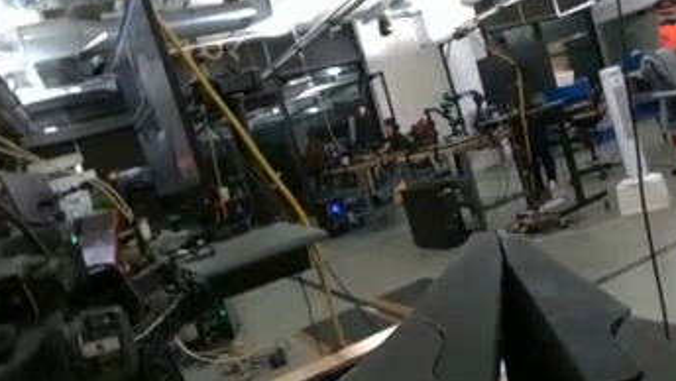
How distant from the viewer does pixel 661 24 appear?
4.476 meters

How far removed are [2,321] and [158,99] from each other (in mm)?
658

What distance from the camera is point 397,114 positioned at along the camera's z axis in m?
5.147

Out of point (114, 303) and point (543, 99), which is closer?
point (114, 303)

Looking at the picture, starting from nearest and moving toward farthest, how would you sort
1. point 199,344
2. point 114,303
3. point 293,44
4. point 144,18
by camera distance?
point 114,303 < point 144,18 < point 199,344 < point 293,44

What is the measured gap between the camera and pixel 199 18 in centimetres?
490.8

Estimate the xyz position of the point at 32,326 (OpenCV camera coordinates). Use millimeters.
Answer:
(-250, 112, 588)

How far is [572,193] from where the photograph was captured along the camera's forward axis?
464.1cm

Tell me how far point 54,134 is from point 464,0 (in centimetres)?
315.7

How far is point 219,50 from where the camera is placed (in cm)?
520.3

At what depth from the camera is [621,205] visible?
428.6 cm

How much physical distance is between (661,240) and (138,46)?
3.188 metres

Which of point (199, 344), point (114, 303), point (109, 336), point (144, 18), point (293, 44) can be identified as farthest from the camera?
point (293, 44)

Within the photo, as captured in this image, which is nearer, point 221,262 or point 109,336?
point 109,336

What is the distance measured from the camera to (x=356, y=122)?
5.264m

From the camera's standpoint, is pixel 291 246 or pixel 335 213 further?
pixel 335 213

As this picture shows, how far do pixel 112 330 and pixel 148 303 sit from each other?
10.76 inches

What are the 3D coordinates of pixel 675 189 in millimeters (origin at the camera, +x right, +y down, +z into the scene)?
(2479, 2, 4354)

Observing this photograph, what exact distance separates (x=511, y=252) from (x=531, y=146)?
4.743 m

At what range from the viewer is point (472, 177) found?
4.648m

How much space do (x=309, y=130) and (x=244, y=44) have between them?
0.860 meters

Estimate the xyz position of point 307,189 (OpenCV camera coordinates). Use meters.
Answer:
(-0.222, -0.017, 5.314)

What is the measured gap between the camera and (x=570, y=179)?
455.0 centimetres
